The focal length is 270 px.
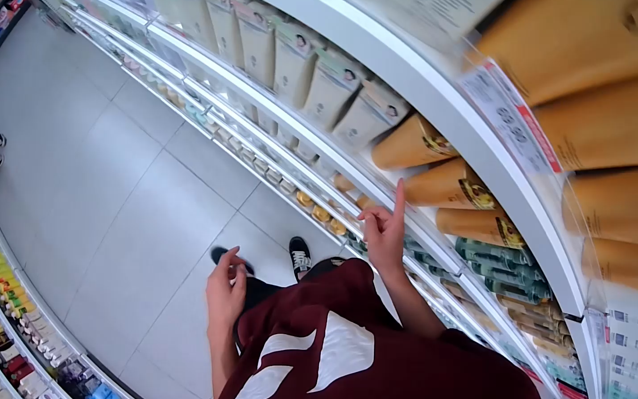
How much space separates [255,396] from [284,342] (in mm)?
122

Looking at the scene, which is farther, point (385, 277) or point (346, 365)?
point (385, 277)

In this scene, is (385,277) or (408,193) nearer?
(385,277)

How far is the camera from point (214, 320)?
1.362 feet

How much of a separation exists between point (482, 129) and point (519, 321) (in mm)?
654

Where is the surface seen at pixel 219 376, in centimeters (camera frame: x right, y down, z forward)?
(-16.6, 30.4, 37.7)

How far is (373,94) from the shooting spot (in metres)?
0.292

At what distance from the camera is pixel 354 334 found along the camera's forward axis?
0.289 meters

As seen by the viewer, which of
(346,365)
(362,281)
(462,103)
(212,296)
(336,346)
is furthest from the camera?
(362,281)

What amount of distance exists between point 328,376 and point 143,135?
162.5 cm

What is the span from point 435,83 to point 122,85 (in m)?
1.809

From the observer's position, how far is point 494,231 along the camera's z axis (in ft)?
1.131

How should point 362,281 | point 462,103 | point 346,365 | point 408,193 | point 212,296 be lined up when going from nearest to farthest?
point 462,103, point 346,365, point 212,296, point 408,193, point 362,281

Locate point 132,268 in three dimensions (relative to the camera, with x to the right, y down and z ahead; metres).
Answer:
(-1.089, 0.391, 1.293)

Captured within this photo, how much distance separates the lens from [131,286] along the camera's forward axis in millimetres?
1293

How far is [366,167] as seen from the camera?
47.4 cm

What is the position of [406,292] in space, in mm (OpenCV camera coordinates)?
(148, 151, 422)

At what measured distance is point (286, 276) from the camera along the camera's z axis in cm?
147.4

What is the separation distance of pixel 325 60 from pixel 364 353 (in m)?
0.325

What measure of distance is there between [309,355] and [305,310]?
0.109 m

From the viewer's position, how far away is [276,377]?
0.838 feet

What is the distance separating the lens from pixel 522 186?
7.06 inches
